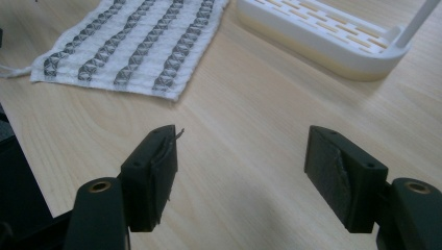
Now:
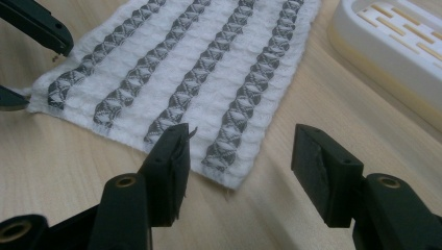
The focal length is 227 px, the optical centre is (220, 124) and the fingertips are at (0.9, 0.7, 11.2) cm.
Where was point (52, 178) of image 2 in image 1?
[54, 116]
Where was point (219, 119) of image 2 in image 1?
[162, 65]
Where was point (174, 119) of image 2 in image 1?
[132, 69]
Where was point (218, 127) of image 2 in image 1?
[162, 70]
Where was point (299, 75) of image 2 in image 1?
[216, 38]
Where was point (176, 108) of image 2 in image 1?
[134, 64]
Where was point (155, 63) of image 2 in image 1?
[117, 42]
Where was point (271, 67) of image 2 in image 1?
[196, 34]
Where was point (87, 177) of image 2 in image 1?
[77, 111]
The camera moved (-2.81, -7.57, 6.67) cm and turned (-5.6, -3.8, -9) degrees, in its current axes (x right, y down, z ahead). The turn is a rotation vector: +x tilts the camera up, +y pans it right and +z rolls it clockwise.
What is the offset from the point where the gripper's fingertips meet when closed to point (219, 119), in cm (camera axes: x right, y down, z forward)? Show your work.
Same point in image 1: (162, 65)
Lens distortion: small
With the camera's turn undone = (162, 65) rotated by (5.6, 3.8, 9) degrees = (188, 34)
Parallax in y = 34 - 119 = -85 px
Pixels from centre = 34 - 124 = -90 px
Depth = (focal length * move down - pixels from centre * move ahead) / parallax = (227 * (-7.57) - (-90) * 6.67) / (-85) = (-1718.39 - (-600.3)) / (-85) = -1118.09 / (-85) = 13.2 cm
Right of the camera = (x - centre x) * depth / focal length = (219 - 220) * 13.2 / 227 = -0.1 cm
Down from the camera = (y - centre y) * depth / focal length = (119 - 124) * 13.2 / 227 = -0.3 cm
Offset = (right, down, depth) - fingertips = (-0.1, -0.3, 13.2) - (0.9, 0.7, 11.2) = (-1.0, -1.0, 2.0) cm
Would closing now pinch that exact spot? no
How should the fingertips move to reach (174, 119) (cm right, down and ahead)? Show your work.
Same point in image 1: (132, 69)
Lens distortion: small
With the camera's turn undone = (132, 69) rotated by (5.6, 3.8, 9) degrees = (158, 34)
Parallax in y = 34 - 119 = -85 px
Pixels from centre = 34 - 124 = -90 px
Depth = (focal length * move down - pixels from centre * move ahead) / parallax = (227 * (-7.57) - (-90) * 6.67) / (-85) = (-1718.39 - (-600.3)) / (-85) = -1118.09 / (-85) = 13.2 cm
Right of the camera = (x - centre x) * depth / focal length = (174 - 220) * 13.2 / 227 = -2.7 cm
Down from the camera = (y - centre y) * depth / focal length = (119 - 124) * 13.2 / 227 = -0.3 cm
Offset = (right, down, depth) - fingertips = (-2.7, -0.3, 13.2) - (0.9, 0.7, 11.2) = (-3.6, -1.0, 2.0) cm
Would closing now pinch that exact spot? no
